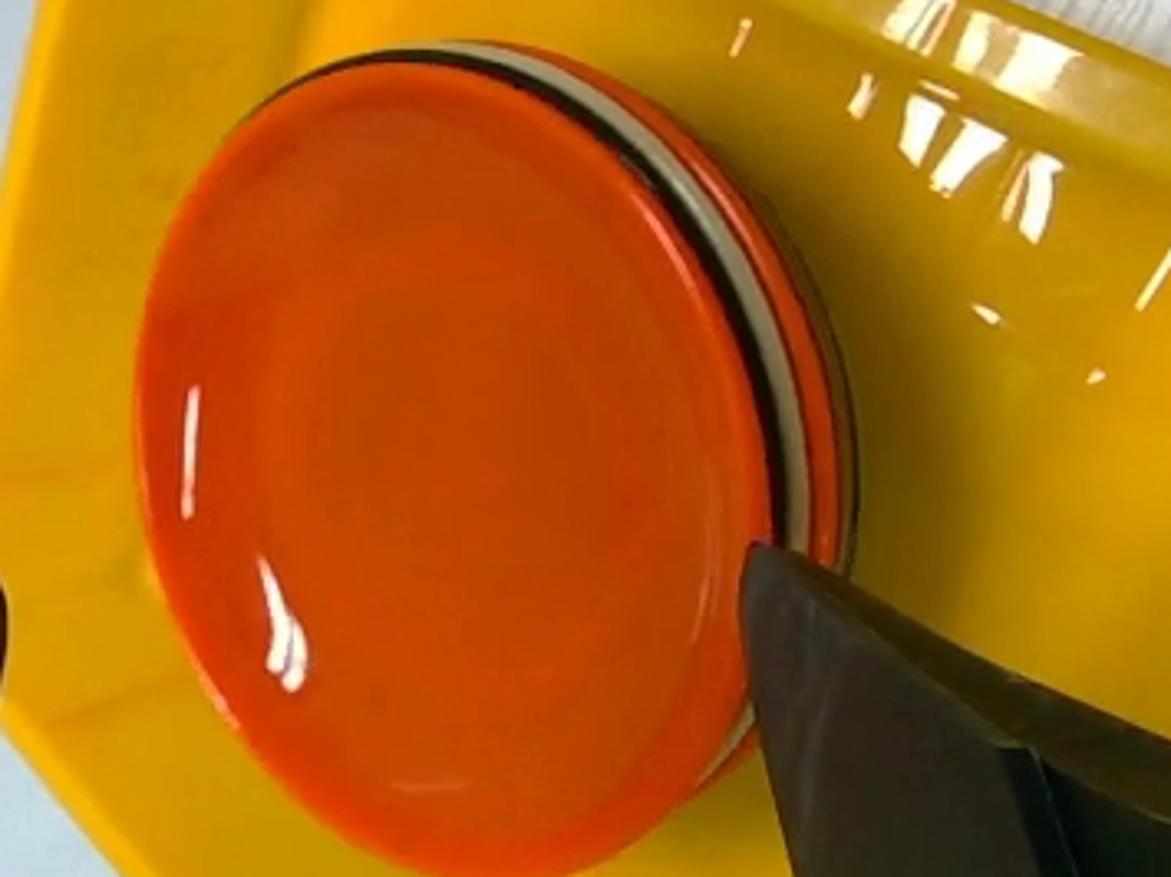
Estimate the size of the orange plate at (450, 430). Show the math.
Actual span ≈ 14.5 cm
Edges: (451, 70), (451, 875)
Apparent span = 875 − 70 = 805 px
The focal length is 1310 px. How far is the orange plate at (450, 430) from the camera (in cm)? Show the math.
Distance from the camera = focal length × actual span ÷ apparent span = 1310 × 14.5 ÷ 805 = 23.6 cm
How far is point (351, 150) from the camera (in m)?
0.24
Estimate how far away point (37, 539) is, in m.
0.36
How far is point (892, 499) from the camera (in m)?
0.24
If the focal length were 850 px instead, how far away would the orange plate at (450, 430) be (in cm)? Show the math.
Distance from the camera = focal length × actual span ÷ apparent span = 850 × 14.5 ÷ 805 = 15.3 cm
